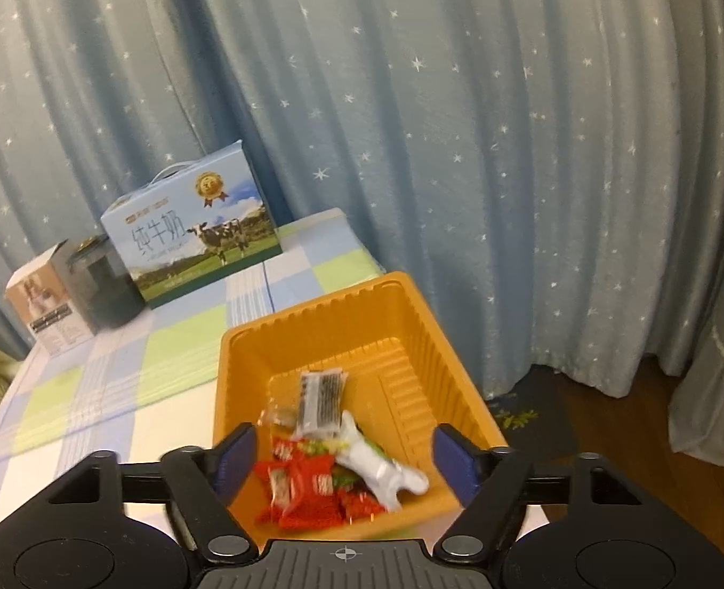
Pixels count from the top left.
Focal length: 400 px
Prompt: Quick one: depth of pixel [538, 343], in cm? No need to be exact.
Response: 118cm

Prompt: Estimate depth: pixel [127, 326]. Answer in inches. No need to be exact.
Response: 25in

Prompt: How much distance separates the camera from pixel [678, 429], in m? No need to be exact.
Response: 0.88m

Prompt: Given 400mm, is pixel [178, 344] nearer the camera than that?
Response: no

